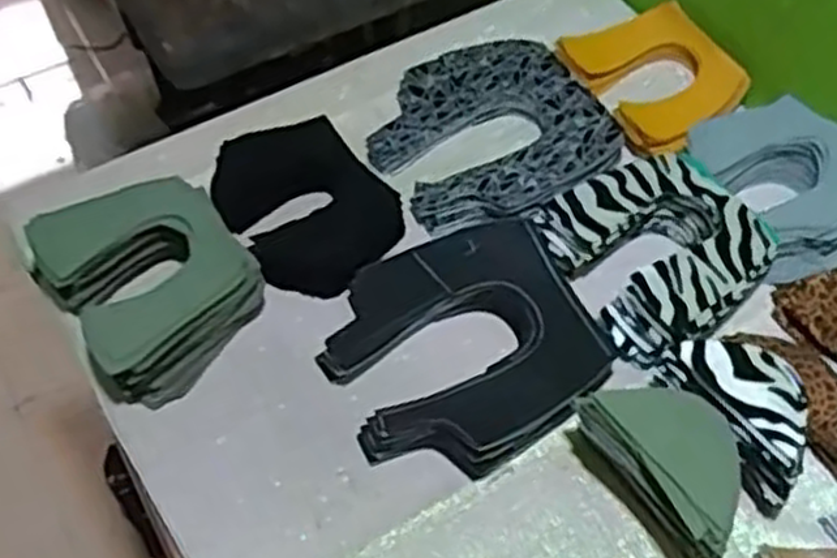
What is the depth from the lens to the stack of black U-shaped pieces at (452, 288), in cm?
68.2
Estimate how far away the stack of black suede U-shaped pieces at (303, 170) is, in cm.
76.2
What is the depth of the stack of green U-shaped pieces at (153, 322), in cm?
71.2
